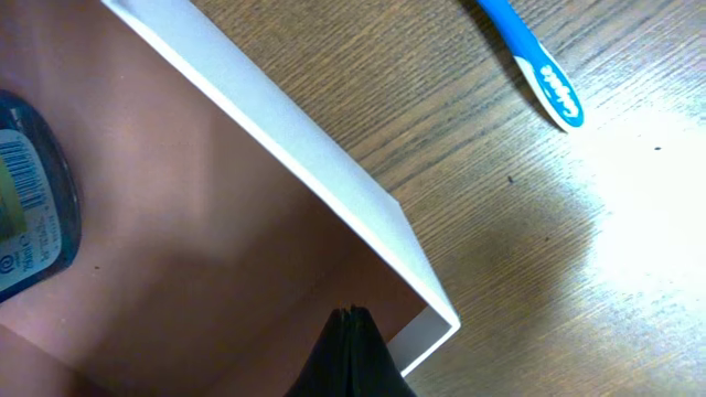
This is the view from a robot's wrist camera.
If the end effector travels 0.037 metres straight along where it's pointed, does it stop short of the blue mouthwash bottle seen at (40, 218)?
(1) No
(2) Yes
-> (2) Yes
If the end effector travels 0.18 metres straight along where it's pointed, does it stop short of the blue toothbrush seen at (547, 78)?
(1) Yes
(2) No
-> (2) No
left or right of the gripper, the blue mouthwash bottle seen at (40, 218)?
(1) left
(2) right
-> (1) left
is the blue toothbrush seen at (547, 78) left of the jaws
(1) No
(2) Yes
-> (1) No
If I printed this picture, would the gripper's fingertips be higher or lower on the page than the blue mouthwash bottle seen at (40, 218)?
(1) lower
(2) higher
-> (1) lower
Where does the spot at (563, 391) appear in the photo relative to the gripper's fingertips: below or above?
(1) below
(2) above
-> (1) below
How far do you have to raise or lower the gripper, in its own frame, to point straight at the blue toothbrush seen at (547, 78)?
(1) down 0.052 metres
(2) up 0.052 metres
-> (2) up 0.052 metres
